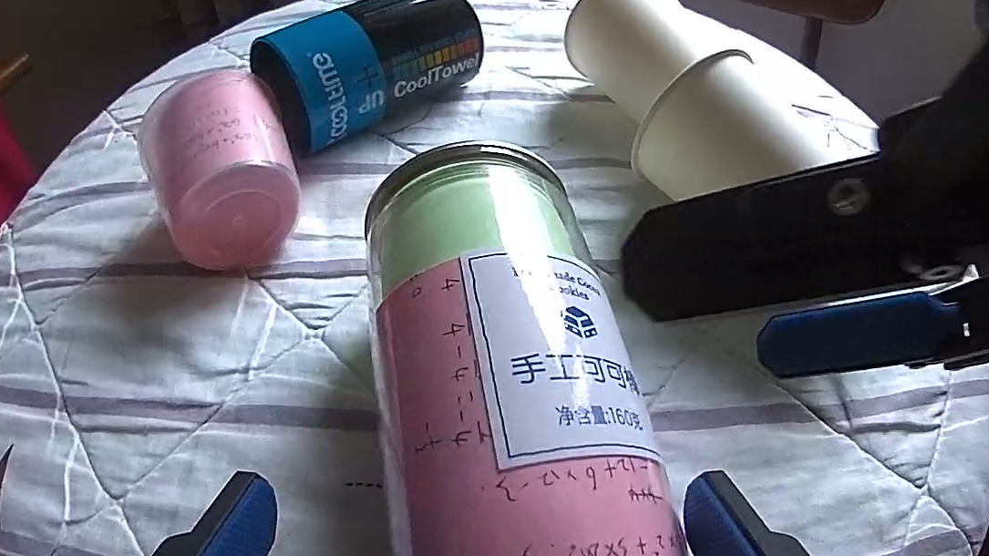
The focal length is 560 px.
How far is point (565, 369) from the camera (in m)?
0.11
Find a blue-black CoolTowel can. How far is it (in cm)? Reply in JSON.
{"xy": [371, 61], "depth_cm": 22.7}
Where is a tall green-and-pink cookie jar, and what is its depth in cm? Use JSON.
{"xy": [515, 398], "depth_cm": 10.7}
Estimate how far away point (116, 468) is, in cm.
15.8
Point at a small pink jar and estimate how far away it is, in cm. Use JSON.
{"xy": [221, 170], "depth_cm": 17.7}
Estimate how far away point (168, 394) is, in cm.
17.5
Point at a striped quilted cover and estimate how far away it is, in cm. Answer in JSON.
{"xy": [143, 380], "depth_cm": 17.8}
